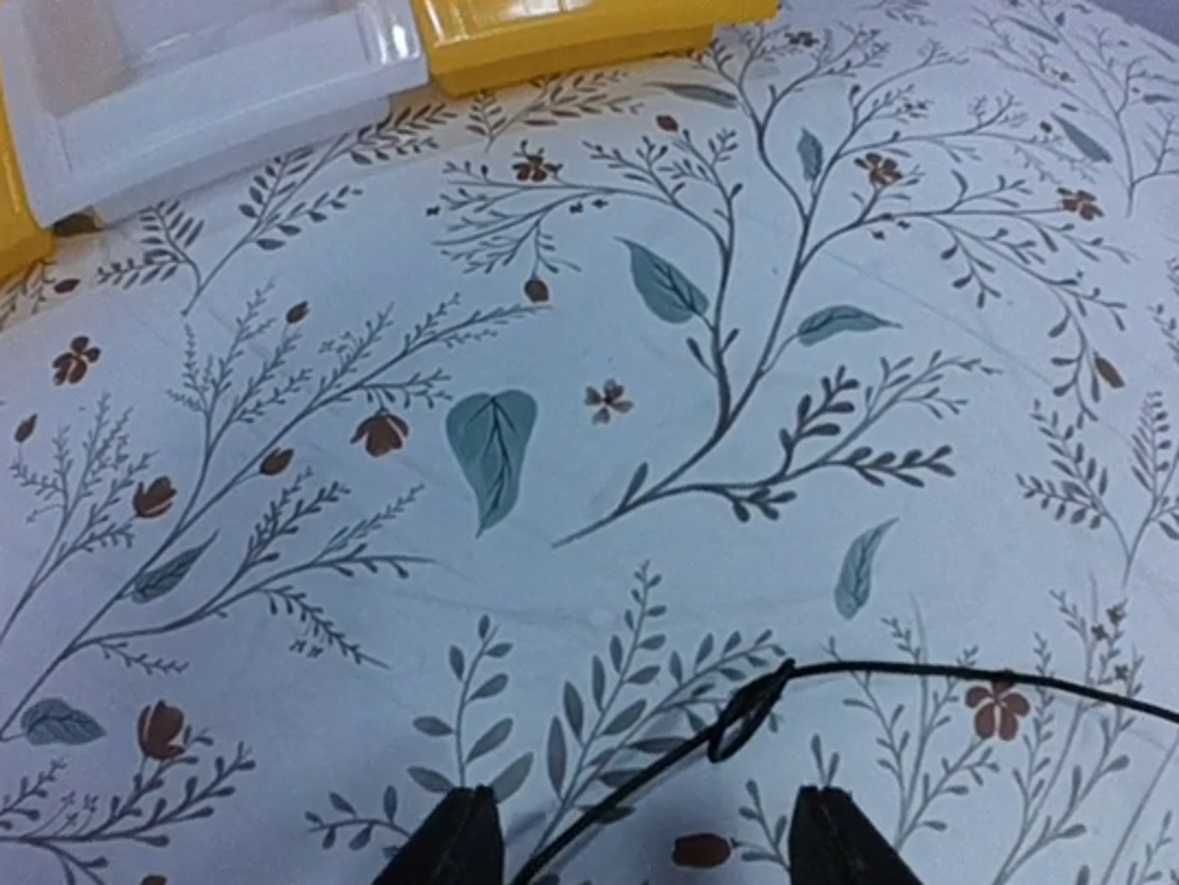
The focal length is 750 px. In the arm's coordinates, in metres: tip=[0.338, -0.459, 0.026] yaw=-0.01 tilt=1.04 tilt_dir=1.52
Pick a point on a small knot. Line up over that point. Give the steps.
Small knot: pixel (746, 715)
Where the gripper would land: (638, 833)
Error right in the image ≈ 0.020 m
Error up in the image ≈ 0.020 m
Image right, in the arm's axes = (cos(yaw), sin(yaw)) = (cos(-0.01), sin(-0.01)) = (1.000, -0.010)
Image up, in the arm's axes = (-sin(yaw), cos(yaw)) = (0.010, 1.000)
Move = error right * image right + error up * image up = 0.020 * (1.000, -0.010) + 0.020 * (0.010, 1.000) = (0.020, 0.020) m
New position = tip + move = (0.338, -0.459) + (0.020, 0.020) = (0.358, -0.439) m
Length of the move = sqrt(0.020^2 + 0.020^2) = 0.028 m
Lined up before the move (within 0.02 m)? 0.028 >= 0.02, so no
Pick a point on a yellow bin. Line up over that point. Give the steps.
Yellow bin: pixel (516, 3)
Where the gripper would land: (638, 833)
Error right in the image ≈ -0.038 m
Error up in the image ≈ 0.203 m
Image right, in the arm's axes = (cos(yaw), sin(yaw)) = (cos(-0.01), sin(-0.01)) = (1.000, -0.010)
Image up, in the arm's axes = (-sin(yaw), cos(yaw)) = (0.010, 1.000)
Move = error right * image right + error up * image up = -0.038 * (1.000, -0.010) + 0.203 * (0.010, 1.000) = (-0.036, 0.203) m
New position = tip + move = (0.338, -0.459) + (-0.036, 0.203) = (0.302, -0.256) m
Length of the move = sqrt((-0.036)^2 + 0.203^2) = 0.206 m
Lined up before the move (within 0.02 m)? 0.206 >= 0.02, so no
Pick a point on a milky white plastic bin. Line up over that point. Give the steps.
Milky white plastic bin: pixel (185, 82)
Where the gripper would land: (638, 833)
Error right in the image ≈ -0.126 m
Error up in the image ≈ 0.162 m
Image right, in the arm's axes = (cos(yaw), sin(yaw)) = (cos(-0.01), sin(-0.01)) = (1.000, -0.010)
Image up, in the arm's axes = (-sin(yaw), cos(yaw)) = (0.010, 1.000)
Move = error right * image right + error up * image up = -0.126 * (1.000, -0.010) + 0.162 * (0.010, 1.000) = (-0.124, 0.163) m
New position = tip + move = (0.338, -0.459) + (-0.124, 0.163) = (0.214, -0.296) m
Length of the move = sqrt((-0.124)^2 + 0.163^2) = 0.205 m
Lined up before the move (within 0.02 m)? 0.205 >= 0.02, so no
